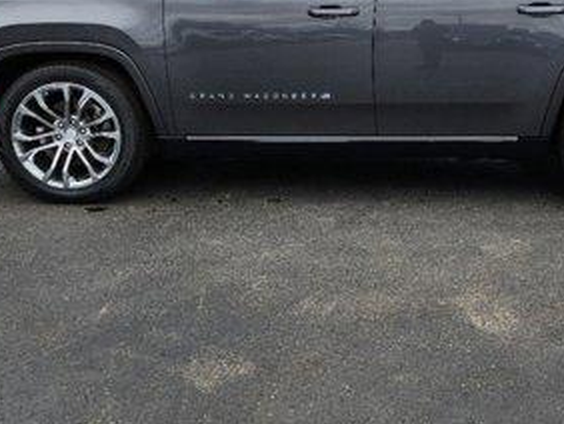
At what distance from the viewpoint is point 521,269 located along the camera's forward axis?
4.00 meters

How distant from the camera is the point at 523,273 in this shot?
395 cm

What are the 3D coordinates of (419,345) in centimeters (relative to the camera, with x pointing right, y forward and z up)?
(54, 333, -52)

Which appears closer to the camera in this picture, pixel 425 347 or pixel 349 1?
pixel 425 347

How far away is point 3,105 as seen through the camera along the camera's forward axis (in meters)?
5.04

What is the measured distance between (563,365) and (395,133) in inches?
77.0

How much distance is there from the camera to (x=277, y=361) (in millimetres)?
3282

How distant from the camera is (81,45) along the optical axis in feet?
15.9

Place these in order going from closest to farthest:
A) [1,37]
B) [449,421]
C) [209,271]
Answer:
[449,421] → [209,271] → [1,37]

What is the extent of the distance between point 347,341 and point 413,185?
2.12 metres

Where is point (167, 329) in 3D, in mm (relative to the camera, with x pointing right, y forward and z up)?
(-453, 3577, -462)

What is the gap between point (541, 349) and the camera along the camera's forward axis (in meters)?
3.25

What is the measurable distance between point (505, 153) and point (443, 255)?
2.86ft

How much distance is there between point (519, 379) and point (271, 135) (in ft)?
7.46

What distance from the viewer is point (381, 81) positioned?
464 cm

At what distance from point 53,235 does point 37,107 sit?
0.87 meters

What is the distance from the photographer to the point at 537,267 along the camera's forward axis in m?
4.01

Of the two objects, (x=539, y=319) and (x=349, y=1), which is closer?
(x=539, y=319)

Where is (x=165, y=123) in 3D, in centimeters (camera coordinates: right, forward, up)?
(-66, 492, 52)

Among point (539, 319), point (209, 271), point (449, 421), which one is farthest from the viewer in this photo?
point (209, 271)

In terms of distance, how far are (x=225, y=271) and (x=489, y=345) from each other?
1.37 m

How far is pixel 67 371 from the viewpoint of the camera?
3.29 meters

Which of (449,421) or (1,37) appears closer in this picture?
(449,421)
